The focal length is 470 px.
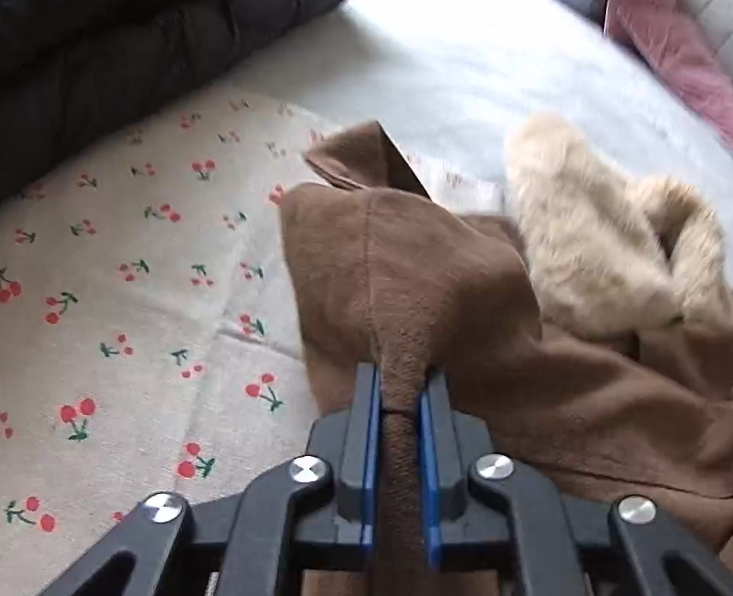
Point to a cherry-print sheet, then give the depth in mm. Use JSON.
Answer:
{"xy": [35, 315], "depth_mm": 149}

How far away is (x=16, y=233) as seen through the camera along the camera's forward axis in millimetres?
162

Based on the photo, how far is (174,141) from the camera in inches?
9.13

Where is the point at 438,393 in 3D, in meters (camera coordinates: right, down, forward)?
(0.017, 0.022, 0.106)

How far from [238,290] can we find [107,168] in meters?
0.10

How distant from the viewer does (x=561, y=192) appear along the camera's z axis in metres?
0.25

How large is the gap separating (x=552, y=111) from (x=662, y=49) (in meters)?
0.92

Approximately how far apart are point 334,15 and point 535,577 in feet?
1.62

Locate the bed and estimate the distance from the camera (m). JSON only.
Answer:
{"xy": [476, 34], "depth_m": 0.550}

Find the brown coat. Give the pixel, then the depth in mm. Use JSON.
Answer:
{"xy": [415, 277], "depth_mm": 138}

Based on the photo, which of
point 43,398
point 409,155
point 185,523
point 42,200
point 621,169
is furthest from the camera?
point 621,169

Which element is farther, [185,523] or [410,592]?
[410,592]

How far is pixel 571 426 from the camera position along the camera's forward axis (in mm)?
168

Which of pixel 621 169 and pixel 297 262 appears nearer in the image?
pixel 297 262

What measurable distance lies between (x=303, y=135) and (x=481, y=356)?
19.4 cm

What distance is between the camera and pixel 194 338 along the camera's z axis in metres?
0.17

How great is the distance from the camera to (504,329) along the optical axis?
0.516 ft

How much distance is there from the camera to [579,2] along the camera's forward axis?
105.0 cm

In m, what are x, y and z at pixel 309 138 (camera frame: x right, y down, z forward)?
(-0.037, -0.100, 0.281)

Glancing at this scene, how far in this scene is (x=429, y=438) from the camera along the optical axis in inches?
3.60
